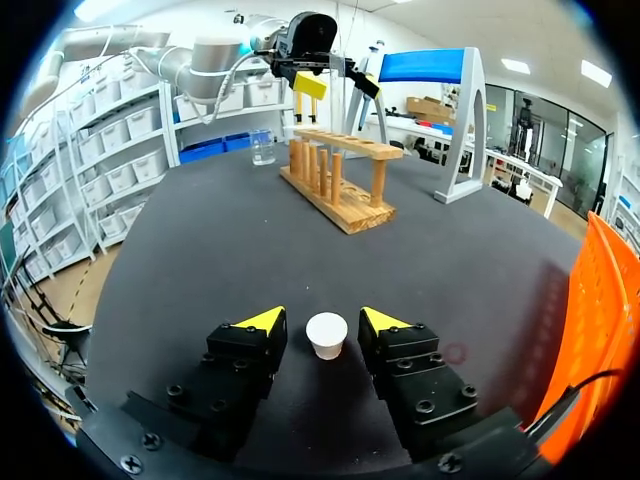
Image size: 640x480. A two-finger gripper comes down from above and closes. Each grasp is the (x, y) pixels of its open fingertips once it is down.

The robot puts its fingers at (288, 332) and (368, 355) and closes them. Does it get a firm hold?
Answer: Yes

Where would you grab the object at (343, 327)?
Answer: [[292, 344], [362, 342]]

